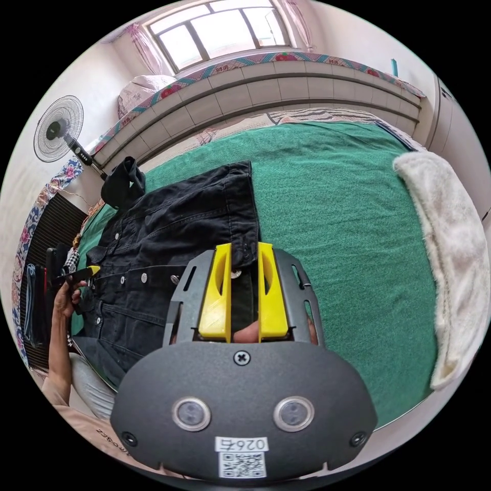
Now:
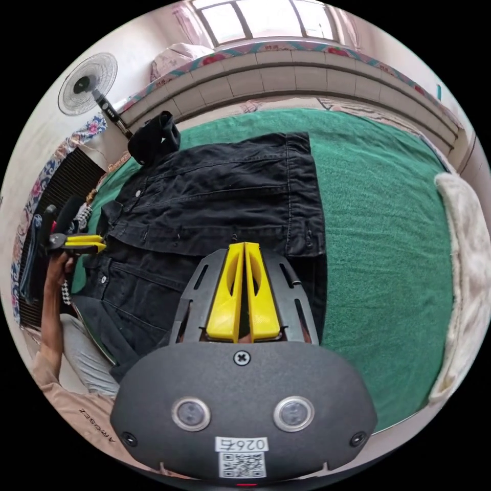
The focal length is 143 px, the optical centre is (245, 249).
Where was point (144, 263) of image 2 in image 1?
[128, 303]
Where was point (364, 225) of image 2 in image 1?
[305, 241]
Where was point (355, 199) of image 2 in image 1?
[295, 217]
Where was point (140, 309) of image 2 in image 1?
[131, 343]
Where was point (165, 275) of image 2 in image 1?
[145, 312]
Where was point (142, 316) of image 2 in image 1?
[134, 348]
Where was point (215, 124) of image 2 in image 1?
[174, 162]
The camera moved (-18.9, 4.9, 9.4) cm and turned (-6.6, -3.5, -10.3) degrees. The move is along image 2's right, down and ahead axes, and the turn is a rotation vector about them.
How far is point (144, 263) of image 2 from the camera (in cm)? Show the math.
Same point in image 1: (128, 303)
Lens distortion: too large to triangulate
Depth by eye ~ 70.9 cm
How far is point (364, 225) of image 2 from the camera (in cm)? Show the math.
Same point in image 1: (305, 241)
Lens distortion: too large to triangulate
Depth by eye ~ 47.2 cm
